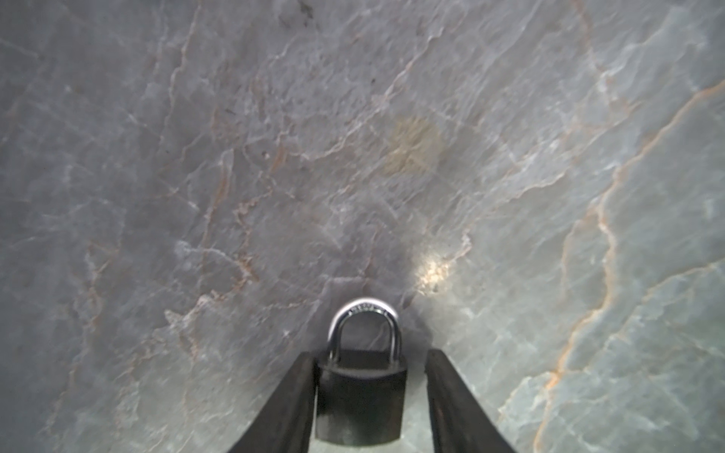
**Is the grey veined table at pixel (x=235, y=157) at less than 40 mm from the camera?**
No

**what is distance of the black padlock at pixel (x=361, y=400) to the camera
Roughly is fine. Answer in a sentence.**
The depth of the black padlock at pixel (x=361, y=400) is 88 mm.

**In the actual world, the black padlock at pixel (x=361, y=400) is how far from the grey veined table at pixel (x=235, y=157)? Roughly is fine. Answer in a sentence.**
The segment joining the black padlock at pixel (x=361, y=400) and the grey veined table at pixel (x=235, y=157) has a length of 89 mm.

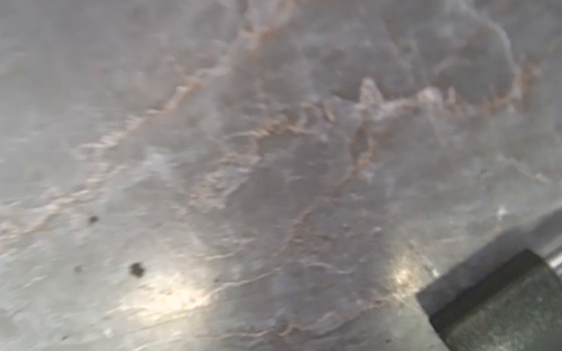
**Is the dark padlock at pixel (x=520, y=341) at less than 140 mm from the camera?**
Yes

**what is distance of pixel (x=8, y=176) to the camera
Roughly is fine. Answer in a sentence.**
The depth of pixel (x=8, y=176) is 99 mm.

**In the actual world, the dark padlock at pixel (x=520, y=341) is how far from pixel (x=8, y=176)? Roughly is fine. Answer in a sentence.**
The segment joining the dark padlock at pixel (x=520, y=341) and pixel (x=8, y=176) has a length of 133 mm.

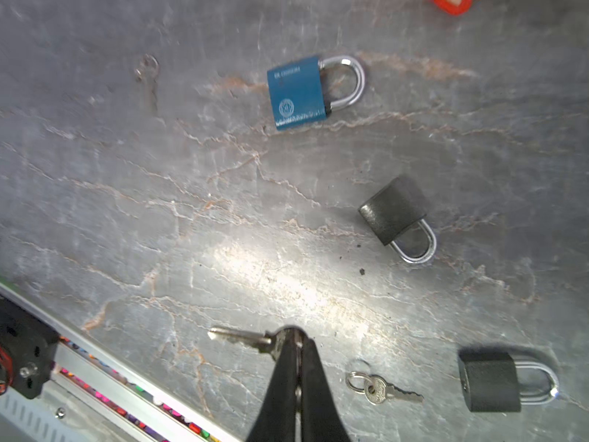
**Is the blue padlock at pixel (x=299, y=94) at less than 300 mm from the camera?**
Yes

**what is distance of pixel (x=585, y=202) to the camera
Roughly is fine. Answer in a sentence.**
The depth of pixel (x=585, y=202) is 142 mm.

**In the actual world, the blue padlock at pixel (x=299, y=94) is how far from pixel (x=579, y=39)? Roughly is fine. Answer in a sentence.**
The segment joining the blue padlock at pixel (x=299, y=94) and pixel (x=579, y=39) has a length of 160 mm.

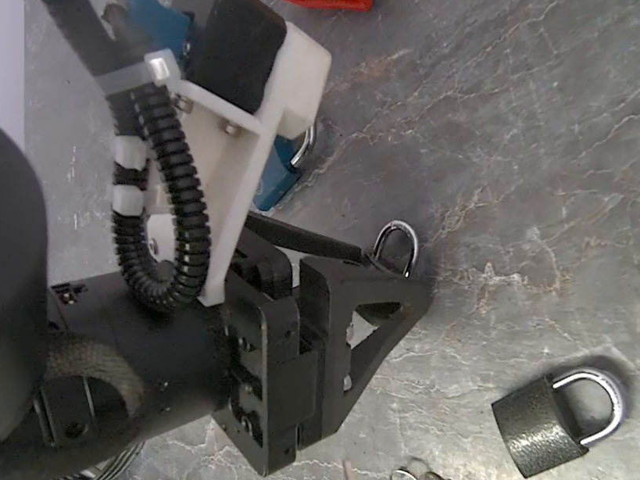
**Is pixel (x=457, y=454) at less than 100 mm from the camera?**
No

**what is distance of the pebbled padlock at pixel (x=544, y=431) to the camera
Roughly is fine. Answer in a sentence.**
The depth of the pebbled padlock at pixel (x=544, y=431) is 191 mm.

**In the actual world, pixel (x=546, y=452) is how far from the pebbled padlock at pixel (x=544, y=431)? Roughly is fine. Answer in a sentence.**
The segment joining pixel (x=546, y=452) and the pebbled padlock at pixel (x=544, y=431) has a length of 8 mm.

